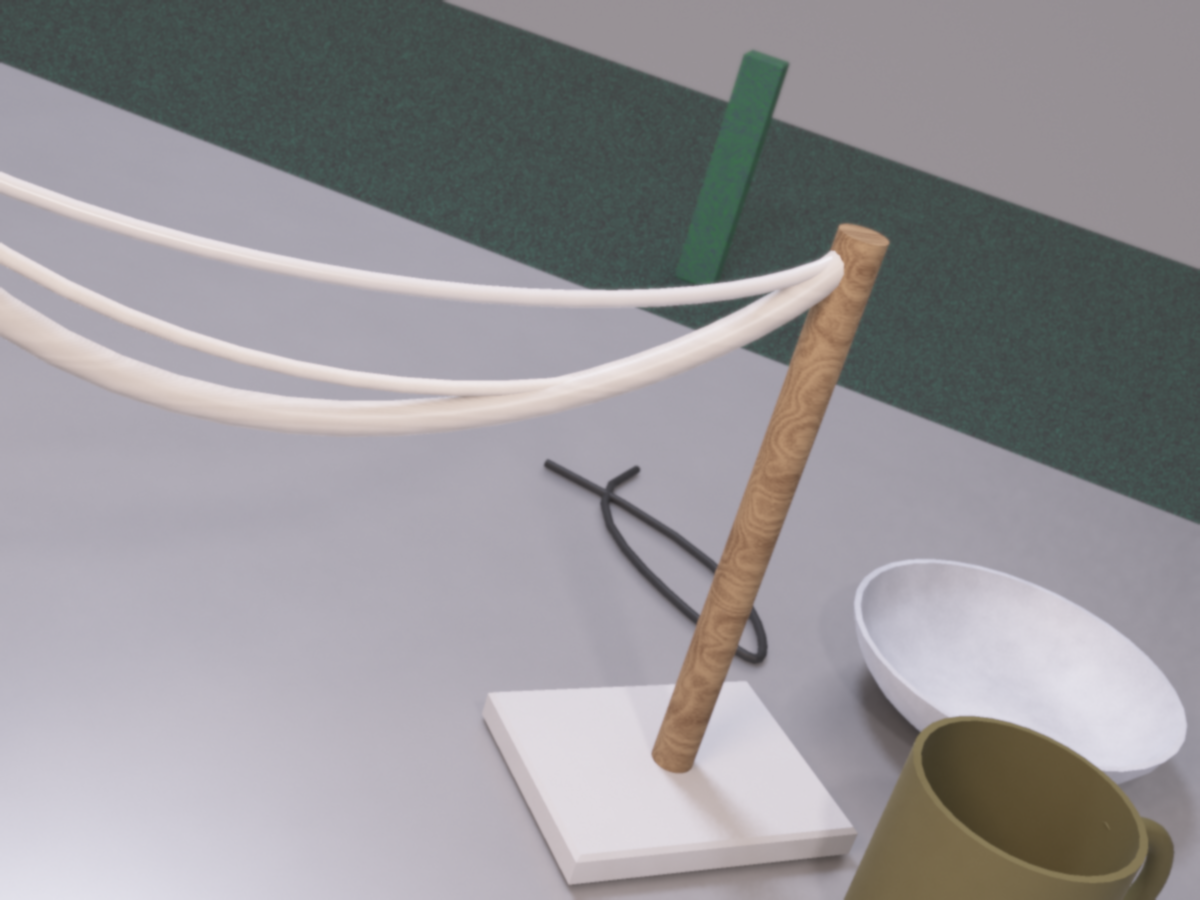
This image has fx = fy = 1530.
Work out which of the bowl at (1014, 662) and the spot at pixel (965, 757) is closer to the camera. Format: JSON
Answer: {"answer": "spot at pixel (965, 757)"}
Tell me the distance from the camera to the spot at pixel (984, 738). Report lengths in millimeters. Format: JSON
Answer: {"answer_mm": 588}
What's farther from the viewpoint: the spot at pixel (532, 78) or the spot at pixel (433, 804)? Format: JSON
Answer: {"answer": "spot at pixel (532, 78)"}
How far is the spot at pixel (709, 805) from where the picture was taken (millimeters)? Format: JSON
Answer: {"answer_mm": 615}
Measure the bowl at (1014, 662) to the spot at pixel (939, 371), straight line. Report lengths in millimeters. Format: JSON
Answer: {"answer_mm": 2739}
Estimate how far from the lens the spot at pixel (160, 382) is. Report lengths in millimeters. Format: JSON
Answer: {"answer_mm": 452}
